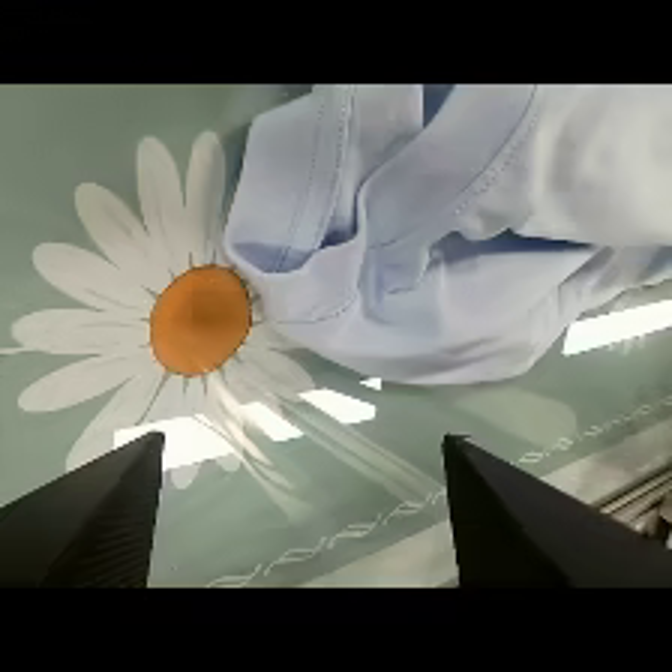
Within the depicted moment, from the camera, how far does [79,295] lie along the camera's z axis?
209mm

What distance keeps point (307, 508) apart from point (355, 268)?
0.345 ft

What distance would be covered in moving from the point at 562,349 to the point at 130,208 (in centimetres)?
27.0

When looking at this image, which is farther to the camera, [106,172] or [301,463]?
[301,463]

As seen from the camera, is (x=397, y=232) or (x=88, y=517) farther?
(x=397, y=232)

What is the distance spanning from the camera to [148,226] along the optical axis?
0.217 m

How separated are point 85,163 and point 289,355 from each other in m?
0.103

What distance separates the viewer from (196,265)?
0.758ft

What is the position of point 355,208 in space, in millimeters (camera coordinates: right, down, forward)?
(16, -51, 264)

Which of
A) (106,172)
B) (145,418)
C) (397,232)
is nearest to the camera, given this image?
(106,172)

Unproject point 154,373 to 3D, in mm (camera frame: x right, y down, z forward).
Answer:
(-51, 8, 233)

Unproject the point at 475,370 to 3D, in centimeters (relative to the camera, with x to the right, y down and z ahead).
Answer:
(7.9, 1.1, 34.9)

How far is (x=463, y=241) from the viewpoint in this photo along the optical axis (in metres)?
0.305

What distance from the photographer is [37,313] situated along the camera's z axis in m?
0.203

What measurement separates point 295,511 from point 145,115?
0.167 meters

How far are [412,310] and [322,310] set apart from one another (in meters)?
0.047

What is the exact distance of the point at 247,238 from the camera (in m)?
0.241

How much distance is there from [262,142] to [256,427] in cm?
10.3

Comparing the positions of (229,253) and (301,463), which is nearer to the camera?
(229,253)

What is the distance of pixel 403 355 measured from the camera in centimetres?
30.8

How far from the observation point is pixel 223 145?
0.225m

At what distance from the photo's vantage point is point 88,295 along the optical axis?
21.1cm

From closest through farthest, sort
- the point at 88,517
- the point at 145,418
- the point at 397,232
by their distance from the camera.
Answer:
1. the point at 88,517
2. the point at 145,418
3. the point at 397,232
